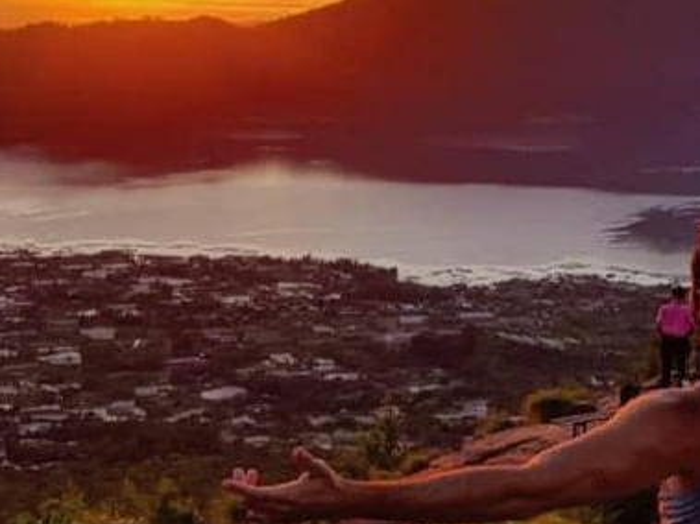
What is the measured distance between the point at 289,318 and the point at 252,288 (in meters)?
6.91

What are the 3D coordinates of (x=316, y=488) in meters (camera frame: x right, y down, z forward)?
(-0.05, 0.36, 2.47)

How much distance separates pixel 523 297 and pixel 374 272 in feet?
28.7

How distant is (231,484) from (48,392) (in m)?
38.5

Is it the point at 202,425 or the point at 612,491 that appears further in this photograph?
the point at 202,425

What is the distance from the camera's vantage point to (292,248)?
74510mm

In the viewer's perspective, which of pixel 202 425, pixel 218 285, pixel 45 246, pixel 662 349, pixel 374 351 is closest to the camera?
pixel 662 349

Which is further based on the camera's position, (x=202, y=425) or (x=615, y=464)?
(x=202, y=425)

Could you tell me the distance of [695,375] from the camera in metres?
11.3

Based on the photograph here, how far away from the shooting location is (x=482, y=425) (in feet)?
47.6

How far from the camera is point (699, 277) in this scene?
2.40 meters

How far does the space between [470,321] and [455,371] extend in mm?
8046

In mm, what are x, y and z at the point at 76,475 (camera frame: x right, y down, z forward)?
(-4477, 3533, 25775)

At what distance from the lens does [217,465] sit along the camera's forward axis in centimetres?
2593

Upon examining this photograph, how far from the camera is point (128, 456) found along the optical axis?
96.5 feet

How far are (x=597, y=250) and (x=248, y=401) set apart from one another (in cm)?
3385

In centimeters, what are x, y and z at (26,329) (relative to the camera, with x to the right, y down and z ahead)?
(-1052, 225, 5178)

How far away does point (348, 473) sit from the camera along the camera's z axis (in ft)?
37.3

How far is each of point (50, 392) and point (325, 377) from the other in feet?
23.1

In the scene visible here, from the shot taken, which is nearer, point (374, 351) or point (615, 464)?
point (615, 464)

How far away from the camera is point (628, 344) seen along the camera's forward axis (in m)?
43.0

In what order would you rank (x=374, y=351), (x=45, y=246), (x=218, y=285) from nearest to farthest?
(x=374, y=351)
(x=218, y=285)
(x=45, y=246)

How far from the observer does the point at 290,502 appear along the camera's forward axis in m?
2.46
